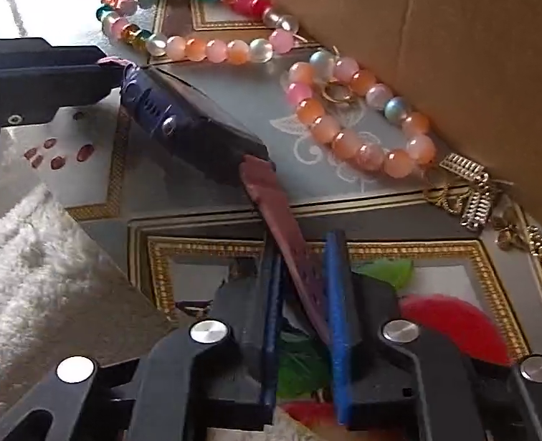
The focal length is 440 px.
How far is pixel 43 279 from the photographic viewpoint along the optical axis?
0.460ft

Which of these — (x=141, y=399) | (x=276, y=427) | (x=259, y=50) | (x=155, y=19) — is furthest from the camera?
(x=155, y=19)

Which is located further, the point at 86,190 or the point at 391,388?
the point at 86,190

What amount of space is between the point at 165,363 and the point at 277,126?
0.345 feet

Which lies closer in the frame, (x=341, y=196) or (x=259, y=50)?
(x=341, y=196)

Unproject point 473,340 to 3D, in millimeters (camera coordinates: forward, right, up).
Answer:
(117, 58, -38)

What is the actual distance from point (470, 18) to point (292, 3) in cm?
8.7

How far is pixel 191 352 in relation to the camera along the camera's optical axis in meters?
0.077

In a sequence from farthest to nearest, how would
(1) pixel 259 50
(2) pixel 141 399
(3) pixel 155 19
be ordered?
(3) pixel 155 19
(1) pixel 259 50
(2) pixel 141 399

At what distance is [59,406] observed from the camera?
6.5cm

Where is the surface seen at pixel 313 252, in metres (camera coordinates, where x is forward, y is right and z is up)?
(0.133, 0.013, -0.010)

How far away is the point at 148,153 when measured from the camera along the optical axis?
0.157m

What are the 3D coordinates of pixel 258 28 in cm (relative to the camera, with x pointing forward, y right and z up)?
(18.5, -0.7, 8.6)

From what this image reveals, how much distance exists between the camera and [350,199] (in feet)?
0.469

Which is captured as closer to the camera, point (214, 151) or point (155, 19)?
point (214, 151)

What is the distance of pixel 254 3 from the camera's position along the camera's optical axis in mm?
181

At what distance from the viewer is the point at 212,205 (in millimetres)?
145

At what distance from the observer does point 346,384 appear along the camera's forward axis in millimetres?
74

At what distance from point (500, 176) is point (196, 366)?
0.117 m

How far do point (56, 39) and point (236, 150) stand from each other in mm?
143

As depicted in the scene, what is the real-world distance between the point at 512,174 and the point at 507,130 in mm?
18

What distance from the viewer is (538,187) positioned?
12.3 cm

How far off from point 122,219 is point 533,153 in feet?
0.444
